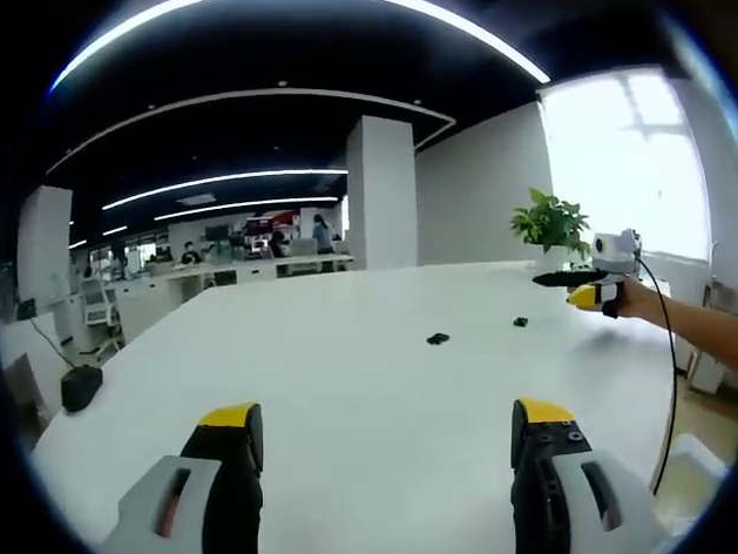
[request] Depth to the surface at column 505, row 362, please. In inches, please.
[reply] Depth: 9.7 inches.
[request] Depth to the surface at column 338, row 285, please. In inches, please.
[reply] Depth: 31.7 inches.
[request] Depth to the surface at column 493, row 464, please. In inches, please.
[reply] Depth: 4.4 inches.
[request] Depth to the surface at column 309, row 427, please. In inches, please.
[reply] Depth: 6.6 inches.
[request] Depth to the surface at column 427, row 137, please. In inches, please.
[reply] Depth: 138.3 inches.
